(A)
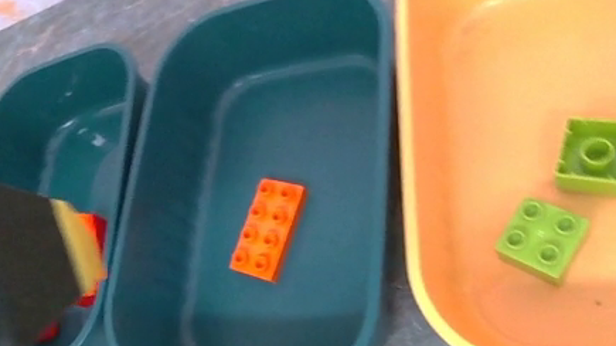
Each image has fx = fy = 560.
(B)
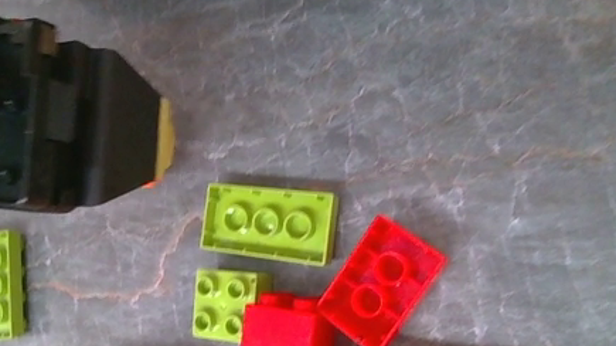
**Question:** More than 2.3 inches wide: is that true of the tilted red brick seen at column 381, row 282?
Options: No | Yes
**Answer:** No

